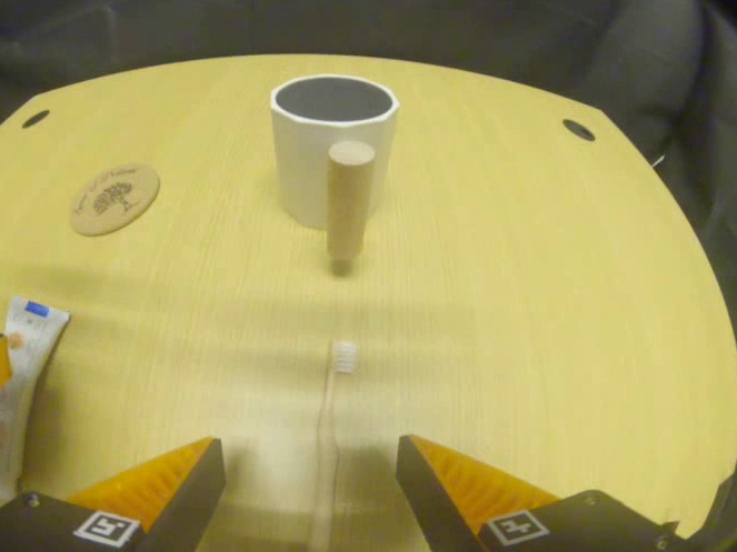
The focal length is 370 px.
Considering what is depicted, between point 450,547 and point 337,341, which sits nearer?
point 450,547

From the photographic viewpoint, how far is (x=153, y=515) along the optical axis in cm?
6.6

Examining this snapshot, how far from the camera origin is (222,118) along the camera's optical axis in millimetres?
339

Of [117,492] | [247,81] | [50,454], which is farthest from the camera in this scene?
[247,81]

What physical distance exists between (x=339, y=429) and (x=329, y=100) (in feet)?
0.81

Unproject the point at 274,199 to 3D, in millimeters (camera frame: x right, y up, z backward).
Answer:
(-74, 71, -274)

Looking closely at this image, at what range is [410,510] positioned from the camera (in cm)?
16.0

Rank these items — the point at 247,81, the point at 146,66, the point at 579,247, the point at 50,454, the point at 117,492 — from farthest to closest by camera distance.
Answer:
1. the point at 146,66
2. the point at 247,81
3. the point at 579,247
4. the point at 50,454
5. the point at 117,492

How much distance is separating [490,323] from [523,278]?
0.186ft

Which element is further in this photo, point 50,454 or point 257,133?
point 257,133

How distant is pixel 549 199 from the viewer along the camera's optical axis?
1.059ft

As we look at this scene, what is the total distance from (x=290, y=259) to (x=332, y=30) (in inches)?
20.81

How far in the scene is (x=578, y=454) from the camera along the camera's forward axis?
0.19 meters

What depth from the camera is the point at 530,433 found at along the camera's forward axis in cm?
19.3

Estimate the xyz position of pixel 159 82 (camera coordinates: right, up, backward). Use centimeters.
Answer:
(-29.7, 34.1, -39.3)

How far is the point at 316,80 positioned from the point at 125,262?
20.6cm

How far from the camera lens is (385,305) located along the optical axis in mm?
232

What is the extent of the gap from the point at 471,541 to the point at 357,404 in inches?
5.07

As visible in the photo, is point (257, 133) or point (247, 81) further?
point (247, 81)

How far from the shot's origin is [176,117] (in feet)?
1.10

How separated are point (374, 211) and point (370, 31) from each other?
18.49 inches

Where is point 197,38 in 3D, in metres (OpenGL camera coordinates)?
(-0.289, 0.511, -0.461)

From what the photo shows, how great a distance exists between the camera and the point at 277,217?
0.26 m
